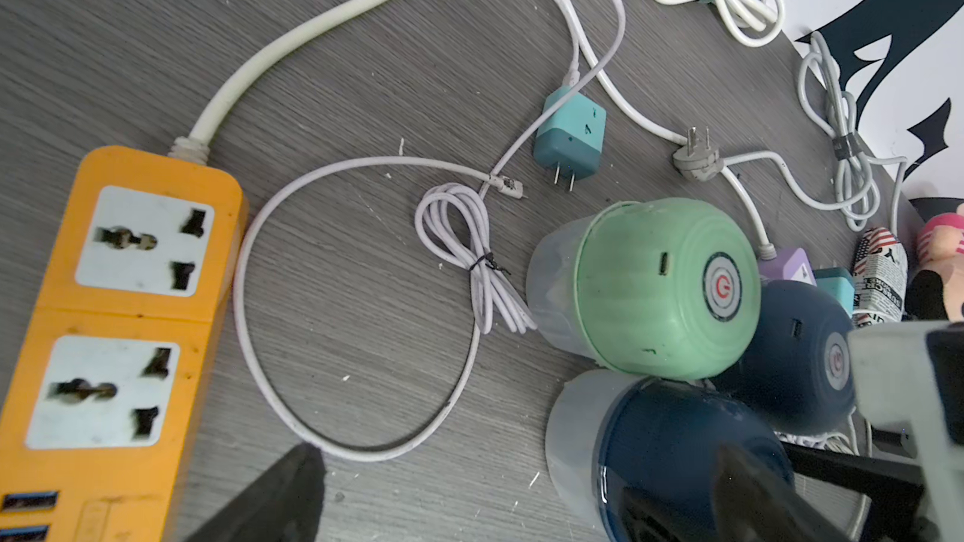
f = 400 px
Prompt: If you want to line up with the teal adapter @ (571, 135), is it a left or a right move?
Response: right

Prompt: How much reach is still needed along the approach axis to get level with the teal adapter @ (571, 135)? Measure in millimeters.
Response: 194

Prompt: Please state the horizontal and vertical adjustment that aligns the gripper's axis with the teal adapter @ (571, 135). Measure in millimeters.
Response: right 40, up 28

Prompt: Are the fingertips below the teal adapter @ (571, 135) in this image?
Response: yes

